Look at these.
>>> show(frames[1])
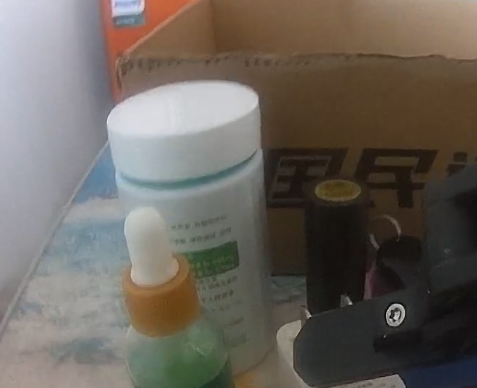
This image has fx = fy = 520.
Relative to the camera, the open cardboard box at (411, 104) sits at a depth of 196mm.
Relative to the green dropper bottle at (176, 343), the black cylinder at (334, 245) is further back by 34mm.
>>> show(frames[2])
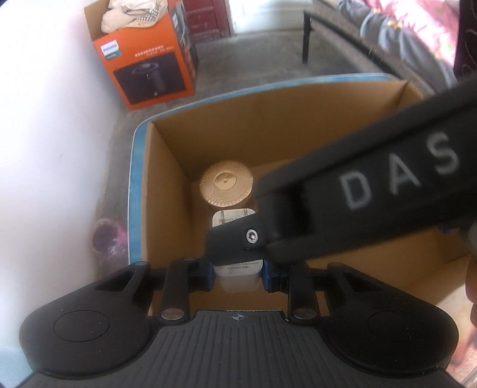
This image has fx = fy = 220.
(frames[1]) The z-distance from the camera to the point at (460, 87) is 190mm.
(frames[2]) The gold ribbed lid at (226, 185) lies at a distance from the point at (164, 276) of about 140mm.
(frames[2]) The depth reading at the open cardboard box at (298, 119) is 227mm.
